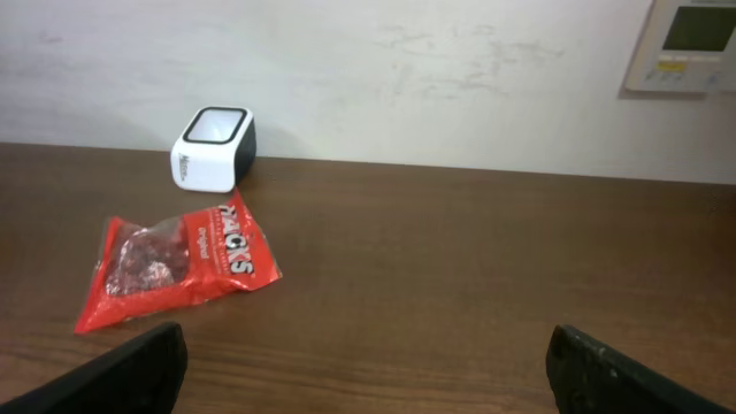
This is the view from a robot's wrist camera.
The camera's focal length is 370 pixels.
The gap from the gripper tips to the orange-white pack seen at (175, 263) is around 293 mm.
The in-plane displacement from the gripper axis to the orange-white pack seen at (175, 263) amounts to 171 mm left and 115 mm down.
